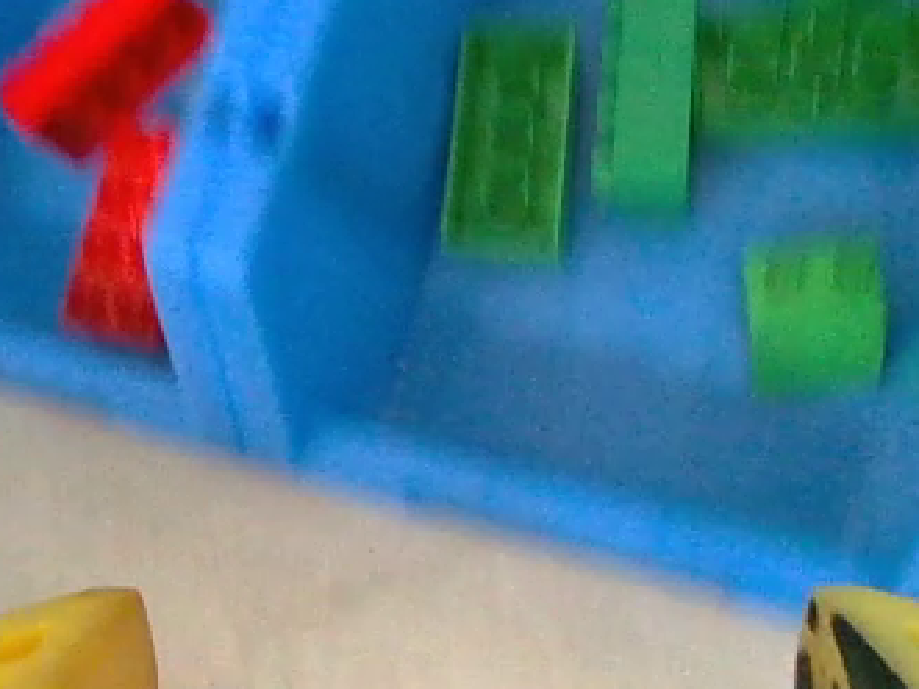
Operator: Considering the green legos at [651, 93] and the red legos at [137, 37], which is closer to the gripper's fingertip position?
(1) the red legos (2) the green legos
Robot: 2
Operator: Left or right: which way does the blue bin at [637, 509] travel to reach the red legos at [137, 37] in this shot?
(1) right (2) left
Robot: 2
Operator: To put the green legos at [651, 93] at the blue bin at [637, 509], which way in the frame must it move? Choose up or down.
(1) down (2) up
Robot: 1
